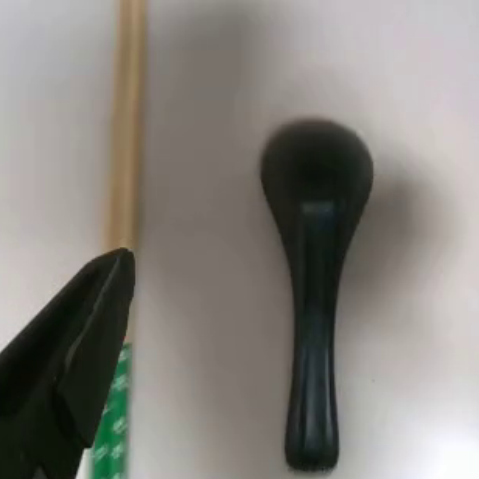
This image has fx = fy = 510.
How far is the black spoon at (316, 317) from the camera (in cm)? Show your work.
Actual size ≈ 13.9 cm
Edge pixels: (316, 120), (316, 472)
Size in pixels = 472 - 120 = 352 px
Depth = focal length × actual size / size in pixels = 510 × 13.9 / 352 = 20.1 cm
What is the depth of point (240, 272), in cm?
20.9
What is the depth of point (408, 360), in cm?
20.5
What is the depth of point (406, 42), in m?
0.218
